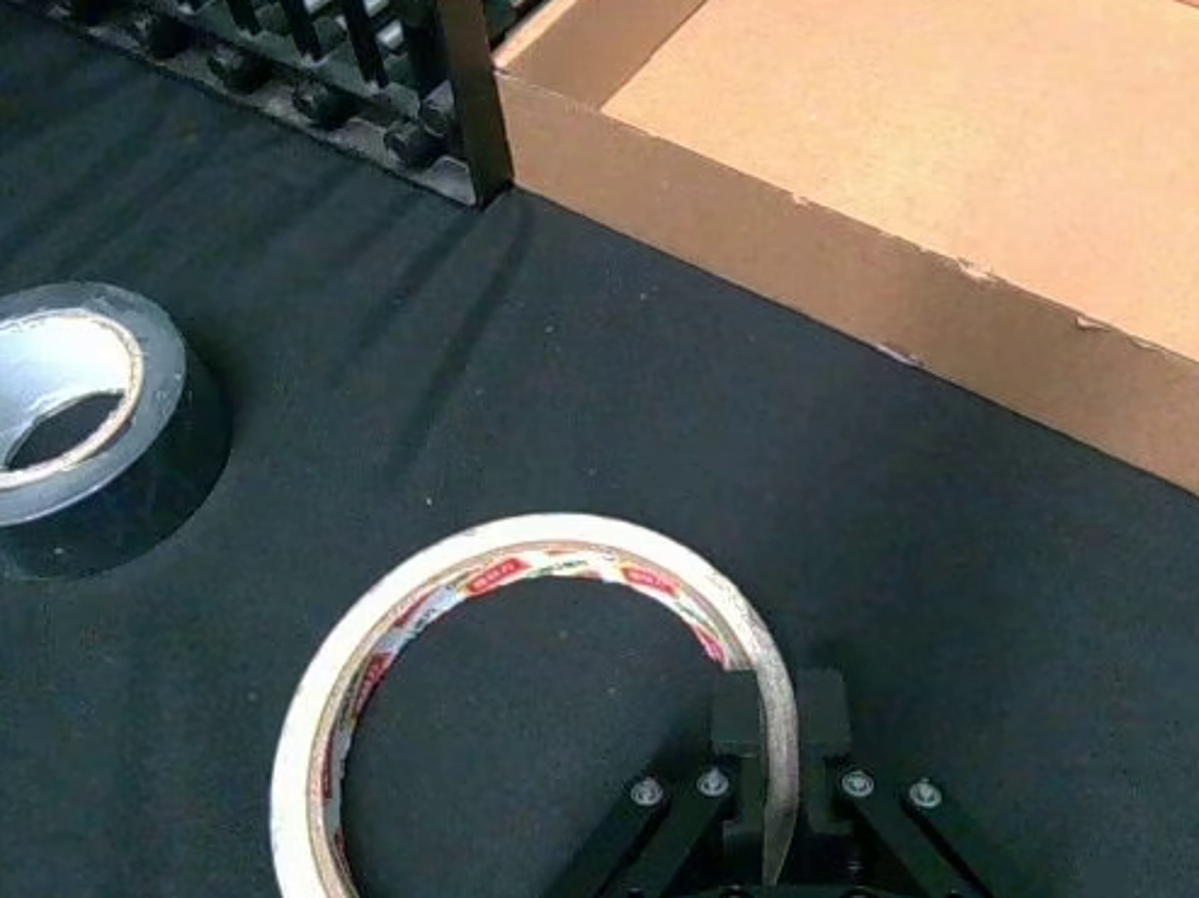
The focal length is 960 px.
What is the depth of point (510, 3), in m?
0.236
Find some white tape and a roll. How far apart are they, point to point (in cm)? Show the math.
White tape: at (486, 559), depth ≈ 19.2 cm
Roll: at (88, 348), depth ≈ 20.8 cm
Difference in the image plane ≈ 10.2 cm
Depth difference = 20.8 - 19.2 = 1.6 cm
Distance = √(difference in the image plane² + depth difference²) = √(10.2² + 1.6²) = 10.3 cm
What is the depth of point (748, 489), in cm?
21.3
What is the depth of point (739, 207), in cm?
22.4
